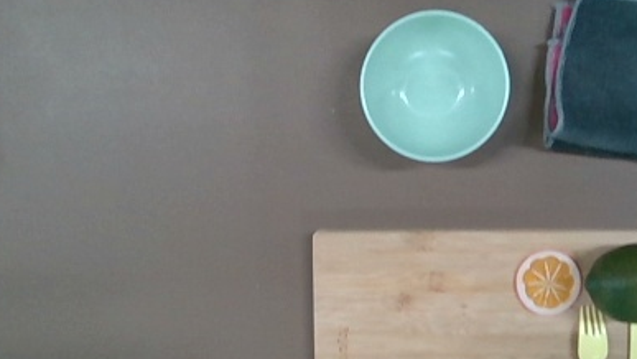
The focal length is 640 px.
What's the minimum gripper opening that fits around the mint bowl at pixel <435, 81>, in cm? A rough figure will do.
12 cm
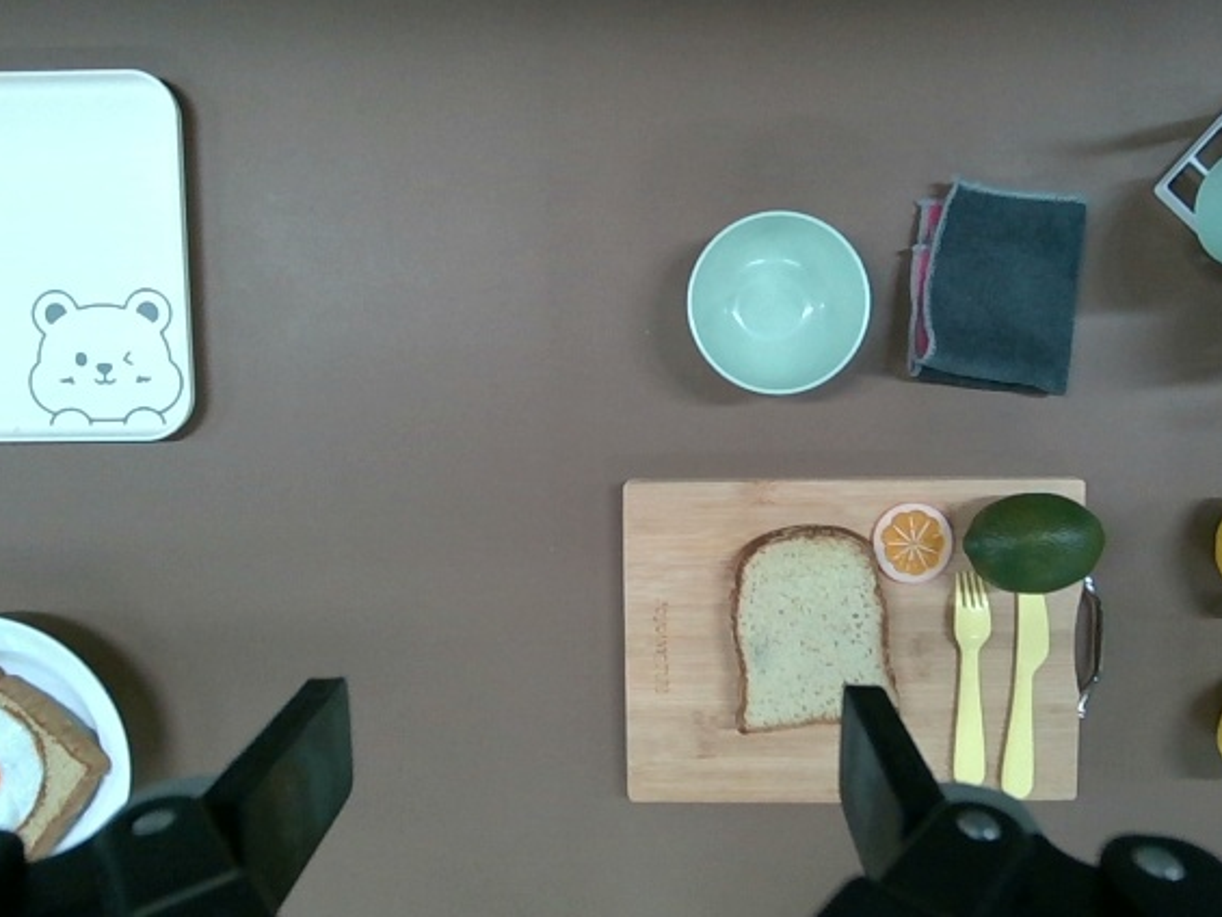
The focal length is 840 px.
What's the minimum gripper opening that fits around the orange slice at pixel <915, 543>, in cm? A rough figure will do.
6 cm
